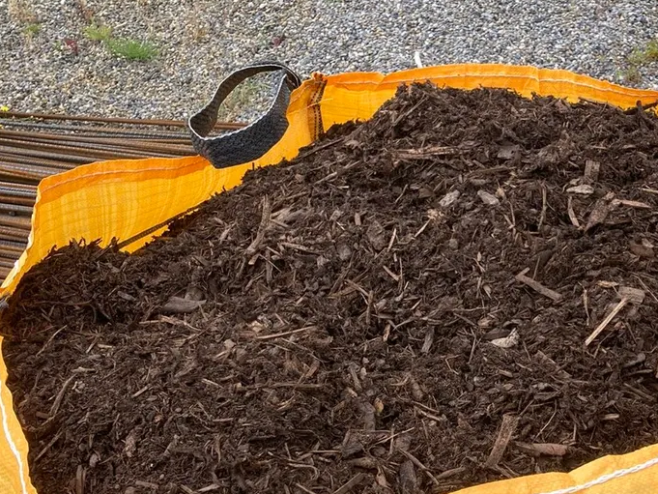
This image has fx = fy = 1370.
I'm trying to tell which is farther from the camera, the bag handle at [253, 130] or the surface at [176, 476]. The bag handle at [253, 130].
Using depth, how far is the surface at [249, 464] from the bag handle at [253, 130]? 83 cm.
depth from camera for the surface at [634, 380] 187 cm.
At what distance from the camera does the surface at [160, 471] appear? 184 cm.
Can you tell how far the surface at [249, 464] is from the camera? 181 cm.
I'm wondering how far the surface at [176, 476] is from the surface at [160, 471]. 3 cm.
